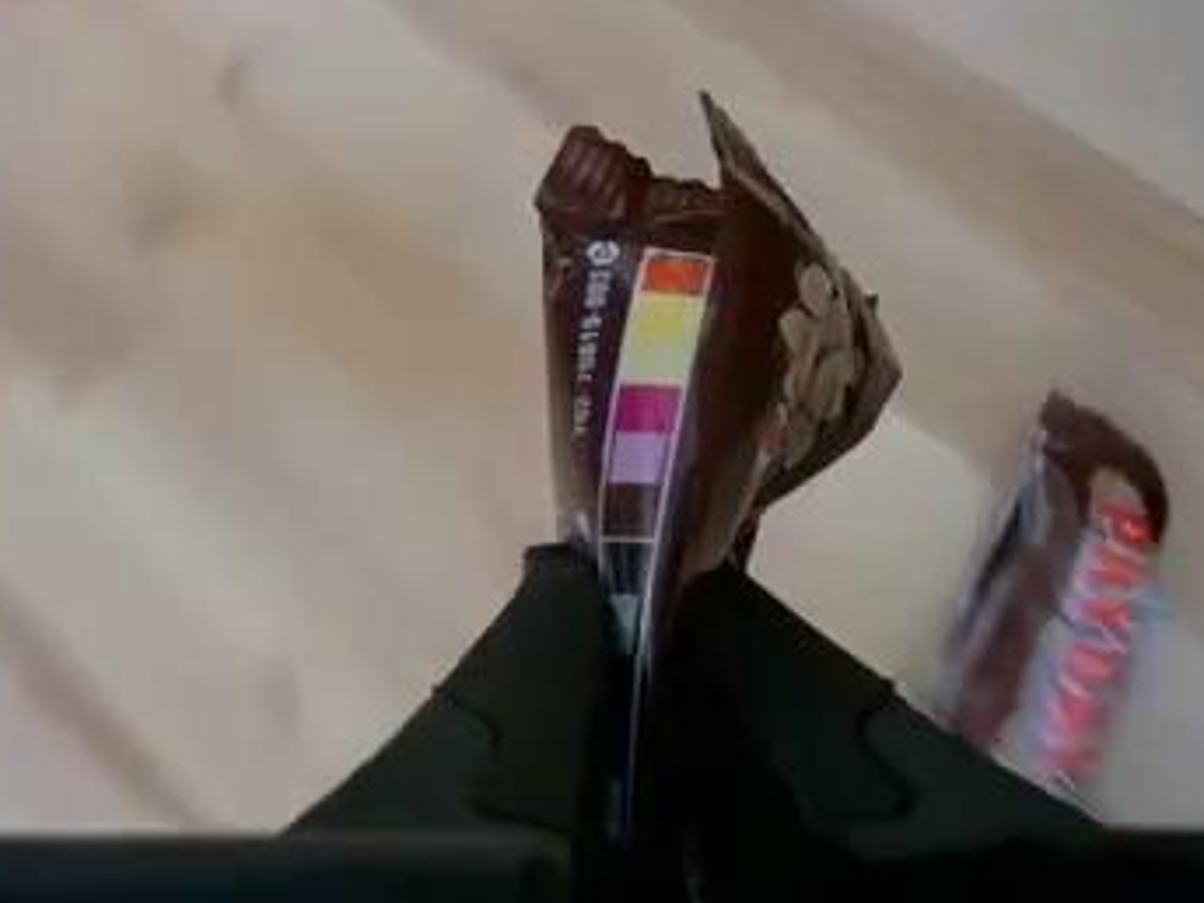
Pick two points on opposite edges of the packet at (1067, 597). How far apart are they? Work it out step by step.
True size ≈ 3.2 cm
Edges: (984, 563), (1142, 629)
Size in pixels = √((1142 - 984)² + (629 - 563)²) = 171 px
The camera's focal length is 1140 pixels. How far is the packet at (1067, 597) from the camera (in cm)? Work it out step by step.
Distance from the camera = focal length × true size / size in pixels = 1140 × 3.2 / 171 = 21.3 cm
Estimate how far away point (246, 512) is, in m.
0.275
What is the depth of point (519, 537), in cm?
26.3
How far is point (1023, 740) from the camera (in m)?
0.214
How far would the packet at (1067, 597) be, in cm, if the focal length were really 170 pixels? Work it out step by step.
Distance from the camera = focal length × true size / size in pixels = 170 × 3.2 / 171 = 3.2 cm
